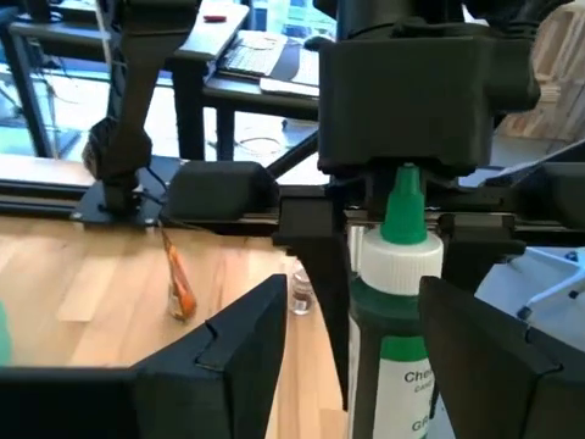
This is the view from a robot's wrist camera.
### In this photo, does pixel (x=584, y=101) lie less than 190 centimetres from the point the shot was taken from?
nope

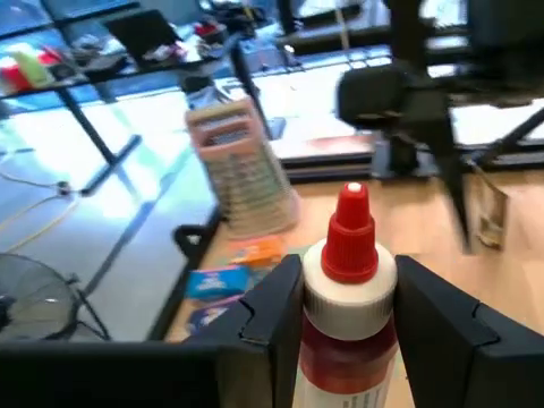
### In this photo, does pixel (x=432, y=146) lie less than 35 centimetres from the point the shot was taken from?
yep

